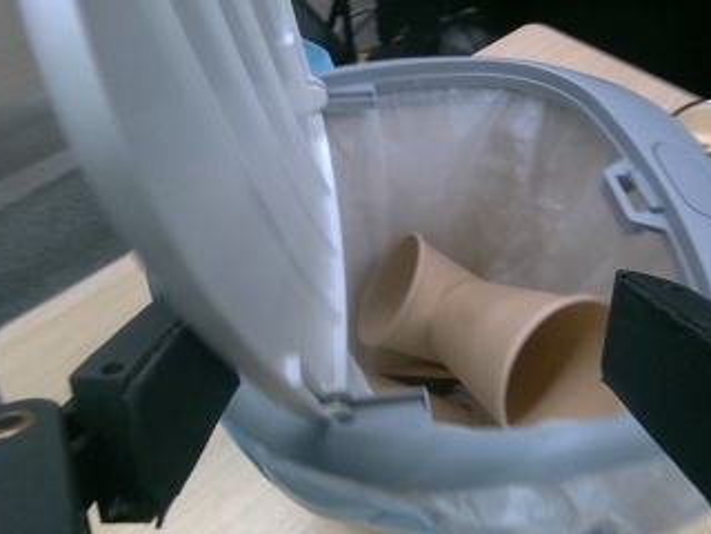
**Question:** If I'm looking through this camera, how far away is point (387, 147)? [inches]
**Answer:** It's about 10.3 in away.

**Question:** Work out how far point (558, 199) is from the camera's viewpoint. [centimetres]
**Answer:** About 24.9 cm.

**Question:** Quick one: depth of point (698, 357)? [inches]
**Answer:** 2.7 in, roughly.

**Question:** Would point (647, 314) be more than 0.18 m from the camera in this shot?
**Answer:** nope

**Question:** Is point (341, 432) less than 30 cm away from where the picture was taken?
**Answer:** yep

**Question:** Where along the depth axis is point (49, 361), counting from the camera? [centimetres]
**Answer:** 41.5 cm from the camera.

